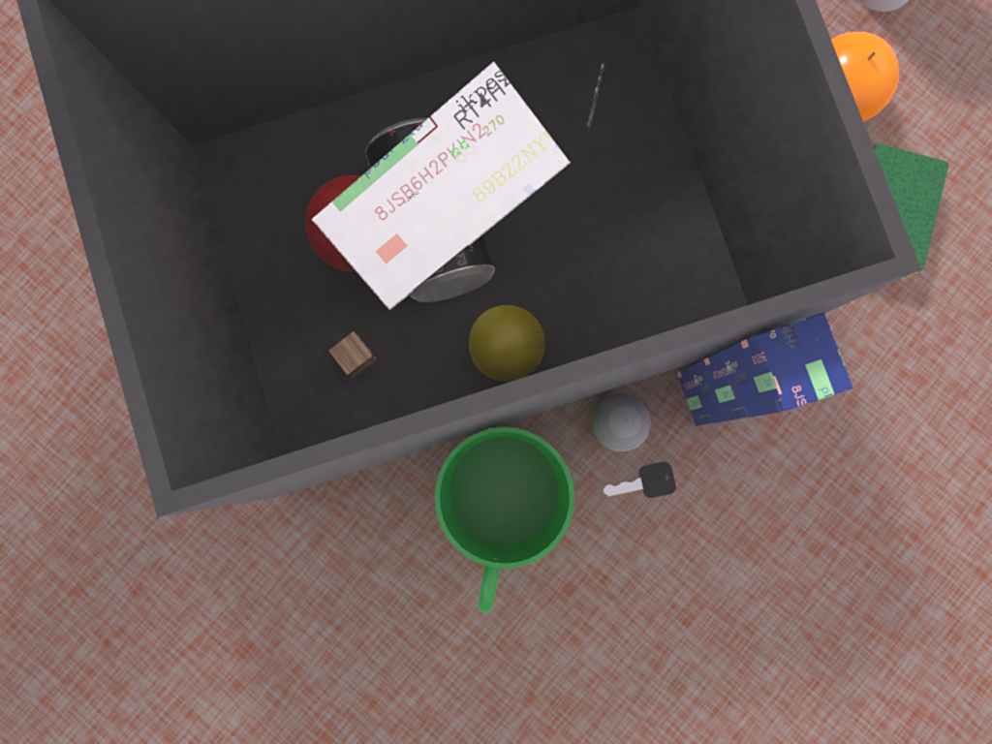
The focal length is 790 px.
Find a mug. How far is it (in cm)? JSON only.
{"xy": [504, 501], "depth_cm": 59.9}
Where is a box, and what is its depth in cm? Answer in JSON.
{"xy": [442, 187], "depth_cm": 43.8}
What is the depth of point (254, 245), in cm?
62.3
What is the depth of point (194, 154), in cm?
63.1
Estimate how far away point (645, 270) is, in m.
0.62
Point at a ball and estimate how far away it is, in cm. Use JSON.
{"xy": [621, 422], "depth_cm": 56.6}
